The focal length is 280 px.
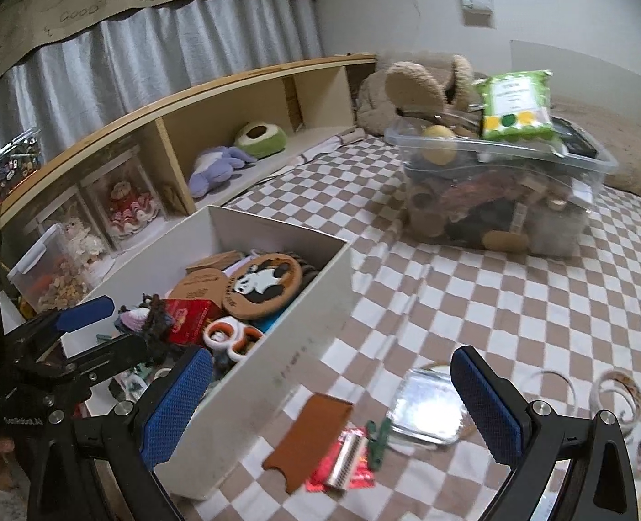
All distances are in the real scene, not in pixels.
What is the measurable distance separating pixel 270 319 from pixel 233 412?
0.357ft

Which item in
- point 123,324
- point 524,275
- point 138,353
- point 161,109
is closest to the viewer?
point 138,353

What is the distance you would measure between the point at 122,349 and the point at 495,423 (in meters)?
0.171

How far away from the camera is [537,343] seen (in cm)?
26.4

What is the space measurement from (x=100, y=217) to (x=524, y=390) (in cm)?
82.6

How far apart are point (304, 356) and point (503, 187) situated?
36.3 centimetres

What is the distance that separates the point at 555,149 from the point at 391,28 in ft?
3.568

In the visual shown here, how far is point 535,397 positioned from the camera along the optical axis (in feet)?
0.701

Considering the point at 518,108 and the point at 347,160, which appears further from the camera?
the point at 347,160

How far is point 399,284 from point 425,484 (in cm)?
27.9

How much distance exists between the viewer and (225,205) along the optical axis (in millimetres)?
675

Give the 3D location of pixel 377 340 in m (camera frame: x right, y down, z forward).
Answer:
(0.070, 0.099, 0.335)

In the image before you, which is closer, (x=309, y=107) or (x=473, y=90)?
(x=473, y=90)

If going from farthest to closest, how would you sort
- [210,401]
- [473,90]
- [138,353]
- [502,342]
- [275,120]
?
1. [275,120]
2. [473,90]
3. [502,342]
4. [210,401]
5. [138,353]

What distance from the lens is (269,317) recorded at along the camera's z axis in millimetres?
289

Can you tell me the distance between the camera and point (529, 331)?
28.2cm

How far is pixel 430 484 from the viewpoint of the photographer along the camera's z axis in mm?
182

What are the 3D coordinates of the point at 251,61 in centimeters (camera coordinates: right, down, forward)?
(-27.8, -78.1, 88.8)

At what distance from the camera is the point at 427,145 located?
0.346 metres

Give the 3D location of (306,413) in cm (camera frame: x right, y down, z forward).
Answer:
(-1.5, 15.2, 25.2)

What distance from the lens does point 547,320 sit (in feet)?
0.928

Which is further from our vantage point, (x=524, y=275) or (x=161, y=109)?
(x=161, y=109)

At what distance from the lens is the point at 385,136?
38.3cm
